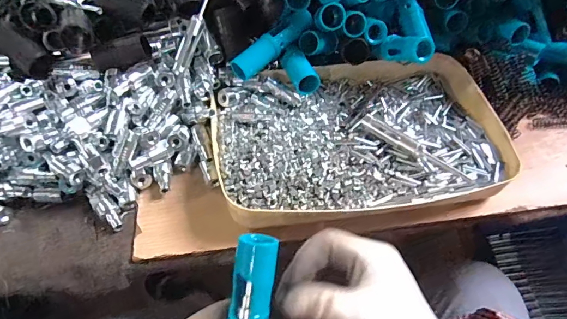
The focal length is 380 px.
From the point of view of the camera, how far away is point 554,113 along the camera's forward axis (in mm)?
517

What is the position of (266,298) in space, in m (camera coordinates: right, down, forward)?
(-0.012, 0.098, 0.267)

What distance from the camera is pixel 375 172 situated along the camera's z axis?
16.23 inches

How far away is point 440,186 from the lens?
1.336 ft

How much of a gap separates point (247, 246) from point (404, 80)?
0.388 metres

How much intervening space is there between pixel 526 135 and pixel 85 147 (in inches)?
21.17

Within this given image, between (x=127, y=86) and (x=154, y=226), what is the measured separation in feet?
0.529

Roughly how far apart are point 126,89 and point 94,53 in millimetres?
71

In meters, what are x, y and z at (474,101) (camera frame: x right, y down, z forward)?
(0.244, -0.074, 0.484)

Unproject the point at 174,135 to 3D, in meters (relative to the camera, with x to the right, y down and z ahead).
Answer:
(-0.123, -0.027, 0.429)

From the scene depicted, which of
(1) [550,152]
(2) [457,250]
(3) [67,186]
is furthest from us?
(2) [457,250]

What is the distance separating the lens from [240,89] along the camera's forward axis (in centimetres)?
49.0

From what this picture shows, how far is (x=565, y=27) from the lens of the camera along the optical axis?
1.723 feet

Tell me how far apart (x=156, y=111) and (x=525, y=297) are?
2.107 feet

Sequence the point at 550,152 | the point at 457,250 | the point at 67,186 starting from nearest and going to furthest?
1. the point at 67,186
2. the point at 550,152
3. the point at 457,250

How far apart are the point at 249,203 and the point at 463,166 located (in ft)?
0.803

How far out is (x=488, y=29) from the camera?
1.631 ft

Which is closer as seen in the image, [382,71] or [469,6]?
[469,6]

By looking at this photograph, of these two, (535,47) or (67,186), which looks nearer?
(67,186)

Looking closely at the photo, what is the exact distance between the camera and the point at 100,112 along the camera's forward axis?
430 mm

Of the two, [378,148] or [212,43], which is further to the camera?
[212,43]

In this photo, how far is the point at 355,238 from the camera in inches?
11.14

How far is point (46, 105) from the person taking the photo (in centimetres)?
43.3
